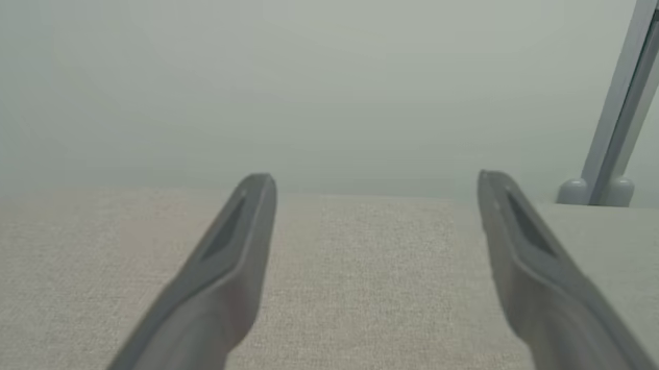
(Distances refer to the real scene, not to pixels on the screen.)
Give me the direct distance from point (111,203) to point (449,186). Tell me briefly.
Straight line: 46.0 cm.
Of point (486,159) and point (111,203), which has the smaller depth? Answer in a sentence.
That's point (111,203).
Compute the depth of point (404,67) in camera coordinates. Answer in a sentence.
It's about 64.1 cm away.
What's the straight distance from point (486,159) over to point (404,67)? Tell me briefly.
Straight line: 18.4 cm.
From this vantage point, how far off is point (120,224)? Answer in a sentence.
Its depth is about 40.2 cm.
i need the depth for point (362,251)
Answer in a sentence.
The camera is 36.8 cm from point (362,251).
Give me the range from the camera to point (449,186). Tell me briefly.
73.2 cm, roughly.
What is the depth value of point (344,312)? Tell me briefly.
About 31.3 cm from the camera.
